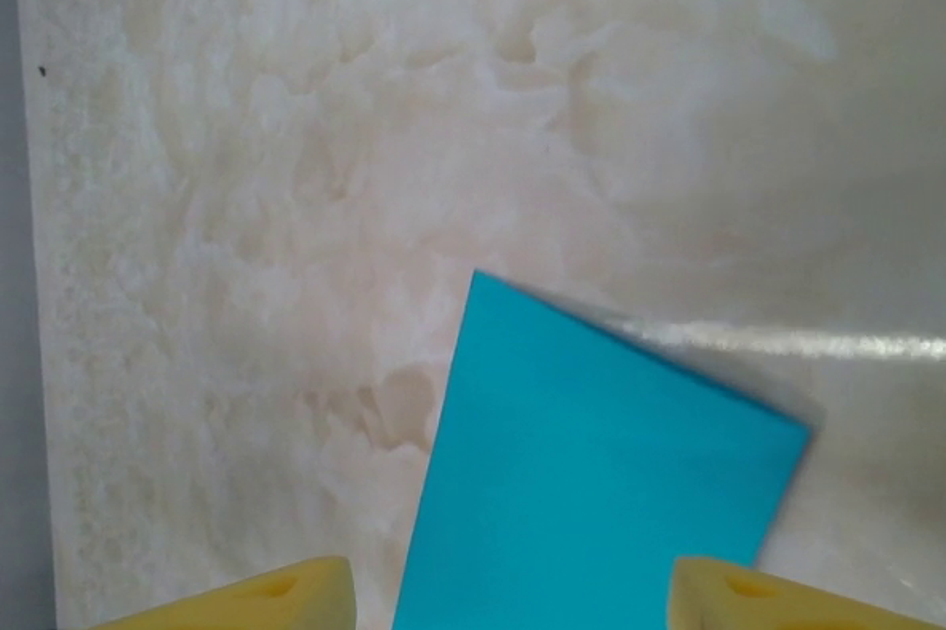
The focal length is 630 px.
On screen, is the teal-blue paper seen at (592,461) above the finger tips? yes
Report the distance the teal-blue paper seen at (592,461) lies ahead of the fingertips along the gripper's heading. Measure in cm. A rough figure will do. roughly 5 cm
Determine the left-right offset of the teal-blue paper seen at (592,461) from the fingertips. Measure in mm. right 19 mm
